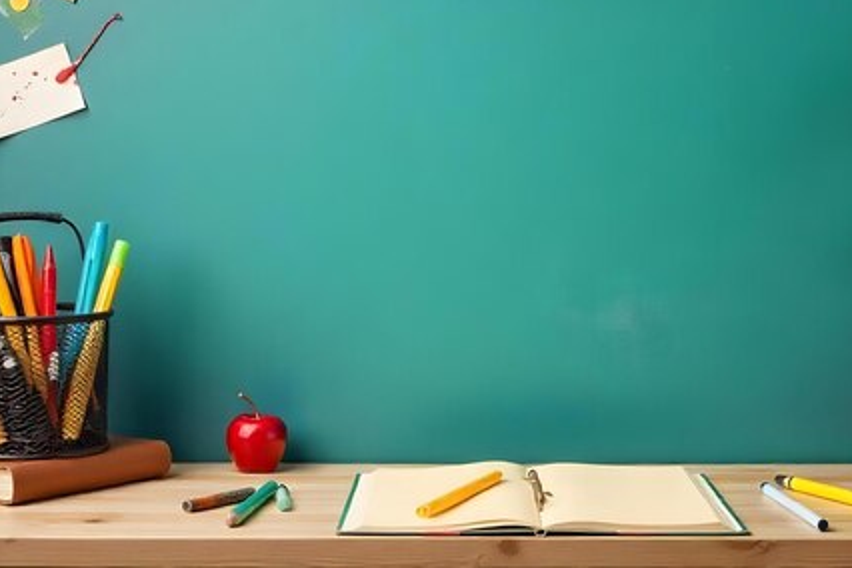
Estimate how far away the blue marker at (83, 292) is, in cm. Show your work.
Edge pixels: (101, 221), (66, 375)
Physical size parallel to the image plane ≈ 18.1 cm
Apparent size = √((101 − 66)² + (375 − 221)²) = 158 px
Focal length ≈ 1270 px
Distance = focal length × physical size ÷ apparent size = 1270 × 18.1 ÷ 158 = 145.5 cm
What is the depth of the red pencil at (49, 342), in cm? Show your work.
Edge pixels: (50, 245), (49, 415)
Physical size parallel to the image plane ≈ 18.5 cm
Apparent size = √((50 − 49)² + (415 − 245)²) = 170 px
Distance = focal length × physical size ÷ apparent size = 1270 × 18.5 ÷ 170 = 138.2 cm
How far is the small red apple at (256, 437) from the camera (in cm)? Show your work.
Edge pixels: (244, 392), (244, 473)
Physical size parallel to the image plane ≈ 9.4 cm
Apparent size = 473 − 392 = 81 px
Distance = focal length × physical size ÷ apparent size = 1270 × 9.4 ÷ 81 = 147.4 cm
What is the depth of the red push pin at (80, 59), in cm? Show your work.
Edge pixels: (122, 14), (58, 83)
Physical size parallel to the image plane ≈ 11.6 cm
Apparent size = √((122 − 58)² + (83 − 14)²) = 94 px
Distance = focal length × physical size ÷ apparent size = 1270 × 11.6 ÷ 94 = 156.7 cm
